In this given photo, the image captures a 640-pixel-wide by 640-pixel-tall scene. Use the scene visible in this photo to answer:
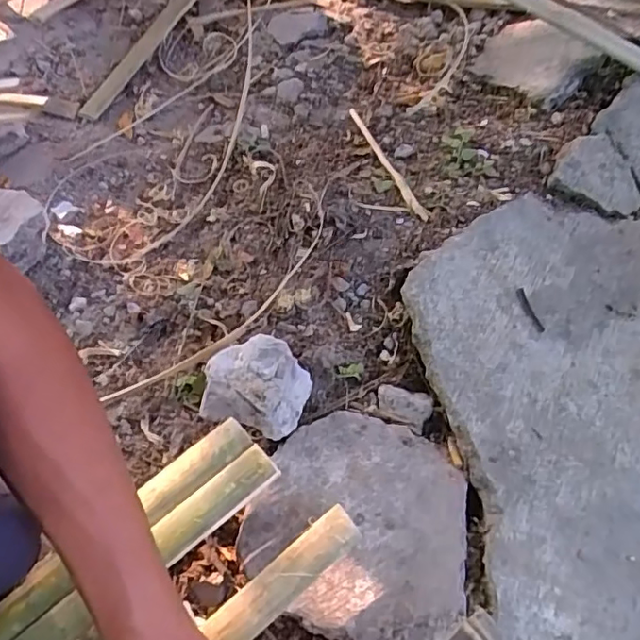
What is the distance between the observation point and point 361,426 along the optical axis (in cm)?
55.0

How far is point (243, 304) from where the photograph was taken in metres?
0.634

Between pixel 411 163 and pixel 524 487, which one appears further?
pixel 411 163

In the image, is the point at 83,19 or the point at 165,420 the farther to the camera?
the point at 83,19

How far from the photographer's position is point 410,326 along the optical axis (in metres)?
0.581

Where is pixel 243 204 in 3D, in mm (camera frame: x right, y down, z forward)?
(-97, -147, 711)

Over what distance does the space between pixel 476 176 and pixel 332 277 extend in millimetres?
207

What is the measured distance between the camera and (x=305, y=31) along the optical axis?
0.850 metres

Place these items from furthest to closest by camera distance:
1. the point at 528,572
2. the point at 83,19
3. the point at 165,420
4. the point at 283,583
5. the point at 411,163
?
the point at 83,19 > the point at 411,163 > the point at 165,420 > the point at 528,572 > the point at 283,583

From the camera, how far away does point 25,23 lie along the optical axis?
3.313 feet

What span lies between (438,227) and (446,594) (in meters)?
0.361

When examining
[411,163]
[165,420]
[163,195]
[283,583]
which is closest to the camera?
[283,583]

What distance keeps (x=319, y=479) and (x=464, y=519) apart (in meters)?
0.137

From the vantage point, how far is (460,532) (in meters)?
0.498

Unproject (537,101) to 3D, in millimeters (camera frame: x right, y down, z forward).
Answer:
(266, -267, 685)

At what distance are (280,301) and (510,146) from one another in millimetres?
330

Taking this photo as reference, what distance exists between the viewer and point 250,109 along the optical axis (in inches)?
31.90

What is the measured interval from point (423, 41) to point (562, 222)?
0.382 m

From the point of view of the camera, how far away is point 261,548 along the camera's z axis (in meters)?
0.492

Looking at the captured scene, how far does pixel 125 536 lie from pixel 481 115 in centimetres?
62.1

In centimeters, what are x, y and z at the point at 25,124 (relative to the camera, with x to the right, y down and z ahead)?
(-42.4, -28.2, 80.8)

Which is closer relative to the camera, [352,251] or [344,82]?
[352,251]

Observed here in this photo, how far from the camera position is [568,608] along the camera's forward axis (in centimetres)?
48.9
